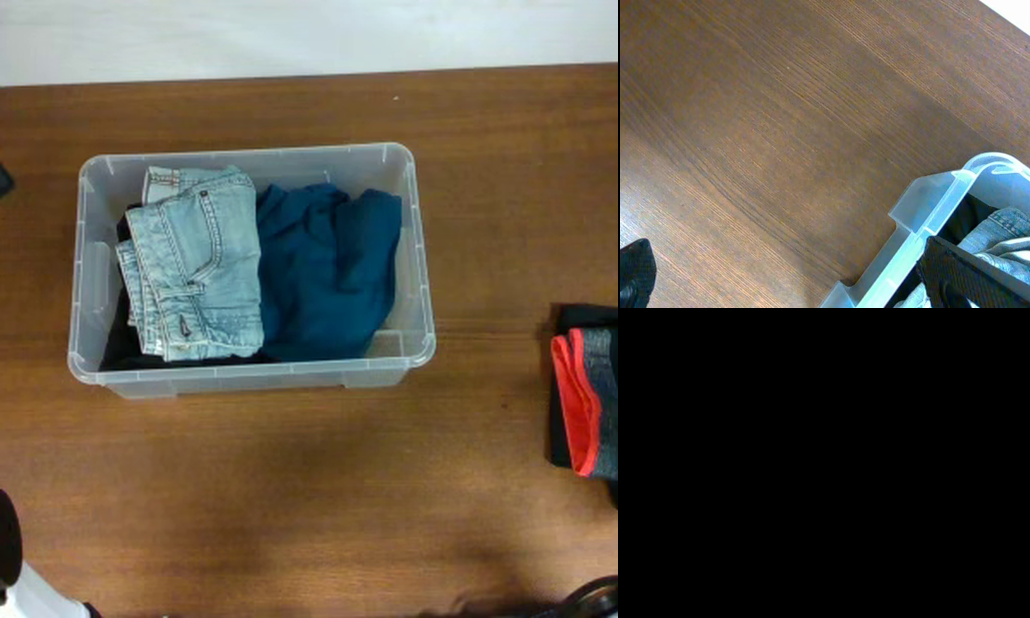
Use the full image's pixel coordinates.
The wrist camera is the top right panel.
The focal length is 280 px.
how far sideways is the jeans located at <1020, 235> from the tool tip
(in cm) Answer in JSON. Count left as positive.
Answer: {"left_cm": -27.6}
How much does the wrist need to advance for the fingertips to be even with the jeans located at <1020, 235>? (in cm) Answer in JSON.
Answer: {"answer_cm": 18.3}
